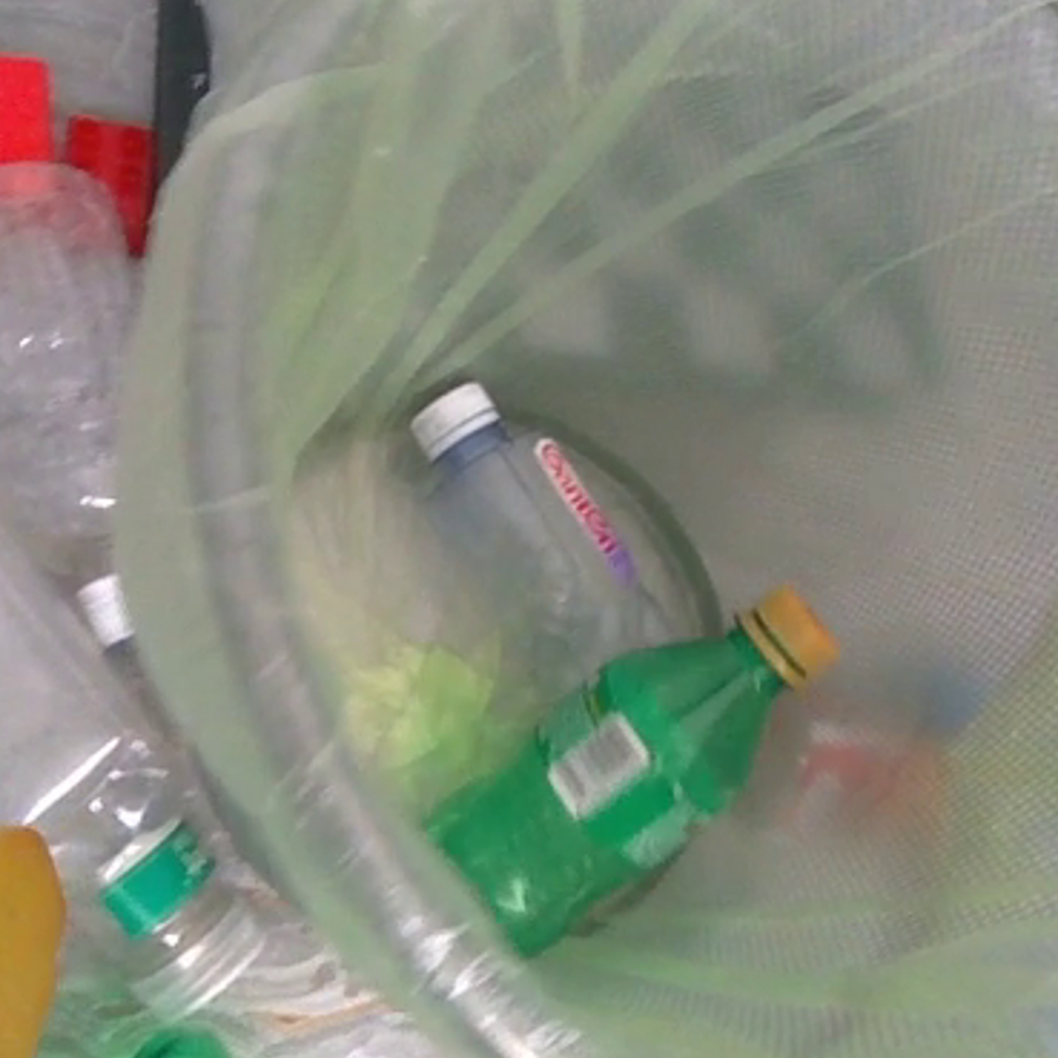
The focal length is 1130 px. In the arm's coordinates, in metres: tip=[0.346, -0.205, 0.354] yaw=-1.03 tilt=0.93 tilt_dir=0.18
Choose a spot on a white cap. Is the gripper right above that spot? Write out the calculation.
White cap: pixel (454, 420)
Spot straight below the gripper: (436, 907)
Error right in the image: about 0.065 m
Error up in the image: about 0.179 m
Image right, in the arm's axes = (cos(yaw), sin(yaw)) = (cos(-1.03), sin(-1.03)) = (0.515, -0.857)
Image up, in the arm's axes = (-sin(yaw), cos(yaw)) = (0.857, 0.515)
Move = error right * image right + error up * image up = 0.065 * (0.515, -0.857) + 0.179 * (0.857, 0.515) = (0.187, 0.036) m
New position = tip + move = (0.346, -0.205) + (0.187, 0.036) = (0.533, -0.169) m
Length of the move = sqrt(0.187^2 + 0.036^2) = 0.190 m
Lined up (within 0.02 m)? 0.190 >= 0.02, so no
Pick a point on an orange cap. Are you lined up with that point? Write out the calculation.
Orange cap: pixel (792, 632)
Spot straight below the gripper: (436, 907)
Error right in the image: about 0.166 m
Error up in the image: about 0.092 m
Image right, in the arm's axes = (cos(yaw), sin(yaw)) = (cos(-1.03), sin(-1.03)) = (0.515, -0.857)
Image up, in the arm's axes = (-sin(yaw), cos(yaw)) = (0.857, 0.515)
Move = error right * image right + error up * image up = 0.166 * (0.515, -0.857) + 0.092 * (0.857, 0.515) = (0.164, -0.095) m
New position = tip + move = (0.346, -0.205) + (0.164, -0.095) = (0.510, -0.300) m
Length of the move = sqrt(0.164^2 + (-0.095)^2) = 0.190 m
Lined up (within 0.02 m)? 0.190 >= 0.02, so no
